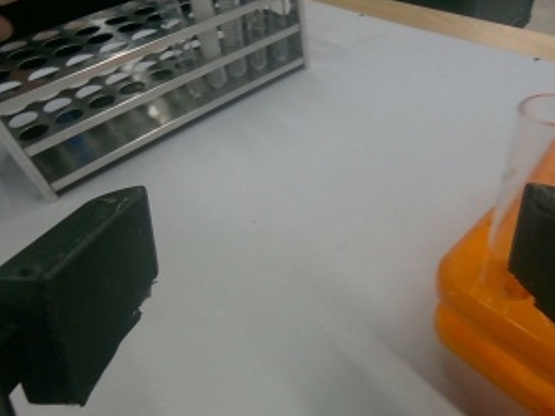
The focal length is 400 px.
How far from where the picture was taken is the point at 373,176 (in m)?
0.252

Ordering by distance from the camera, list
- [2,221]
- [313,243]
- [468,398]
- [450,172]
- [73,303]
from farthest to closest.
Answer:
[2,221] > [450,172] > [313,243] > [468,398] > [73,303]

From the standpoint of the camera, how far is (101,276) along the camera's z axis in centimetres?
7.4

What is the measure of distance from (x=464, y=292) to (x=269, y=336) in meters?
0.091

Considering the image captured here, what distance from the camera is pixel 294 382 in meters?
0.168

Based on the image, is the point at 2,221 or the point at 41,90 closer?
the point at 41,90

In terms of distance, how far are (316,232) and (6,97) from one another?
196 mm

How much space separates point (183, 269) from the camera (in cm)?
22.2

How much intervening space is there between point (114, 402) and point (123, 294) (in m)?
0.122

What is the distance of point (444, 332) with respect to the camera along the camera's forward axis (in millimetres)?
153

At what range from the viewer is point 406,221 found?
0.220 m

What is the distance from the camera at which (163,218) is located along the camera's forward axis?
25.4 centimetres

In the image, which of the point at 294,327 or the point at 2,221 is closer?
the point at 294,327

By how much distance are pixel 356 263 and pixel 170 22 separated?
0.720ft

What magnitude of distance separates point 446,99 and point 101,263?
294mm

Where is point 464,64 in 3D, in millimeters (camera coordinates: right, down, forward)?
(164, -125, 334)

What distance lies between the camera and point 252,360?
0.178 metres

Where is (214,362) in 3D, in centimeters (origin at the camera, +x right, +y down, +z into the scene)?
(-2.8, 6.9, 18.1)

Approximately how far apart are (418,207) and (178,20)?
216mm

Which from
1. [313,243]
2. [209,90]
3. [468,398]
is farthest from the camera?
[209,90]

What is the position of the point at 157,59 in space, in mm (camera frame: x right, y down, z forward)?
(-93, -116, 316)

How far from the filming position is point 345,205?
23.7cm

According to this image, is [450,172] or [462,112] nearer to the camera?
[450,172]
